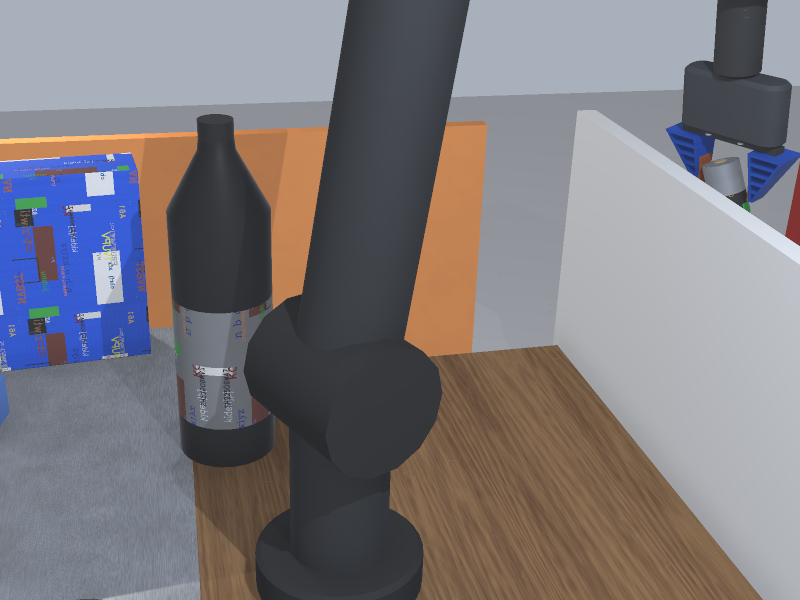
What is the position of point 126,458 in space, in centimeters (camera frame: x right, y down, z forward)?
(-25.0, 14.5, 98.7)

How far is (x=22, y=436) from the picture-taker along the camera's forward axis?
1.015m

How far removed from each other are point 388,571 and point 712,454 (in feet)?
0.967

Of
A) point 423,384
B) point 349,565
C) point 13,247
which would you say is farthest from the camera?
point 13,247

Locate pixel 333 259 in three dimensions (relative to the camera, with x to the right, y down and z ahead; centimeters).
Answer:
(-4.4, -2.7, 70.9)

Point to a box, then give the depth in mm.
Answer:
[71, 261], 1098 mm

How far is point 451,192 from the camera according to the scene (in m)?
1.491

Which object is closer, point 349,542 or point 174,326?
point 349,542

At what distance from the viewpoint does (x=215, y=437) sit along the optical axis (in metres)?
0.966

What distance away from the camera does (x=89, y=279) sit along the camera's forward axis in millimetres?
1112

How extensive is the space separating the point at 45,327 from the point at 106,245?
10.9 cm

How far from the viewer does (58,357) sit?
1.136 meters

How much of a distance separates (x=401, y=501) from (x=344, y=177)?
1.175 ft

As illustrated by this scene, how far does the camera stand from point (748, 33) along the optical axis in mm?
889

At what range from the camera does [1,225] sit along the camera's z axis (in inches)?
41.72

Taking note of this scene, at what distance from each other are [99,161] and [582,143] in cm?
49.4

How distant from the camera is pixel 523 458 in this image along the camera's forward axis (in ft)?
3.312

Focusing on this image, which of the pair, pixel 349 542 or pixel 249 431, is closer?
pixel 349 542
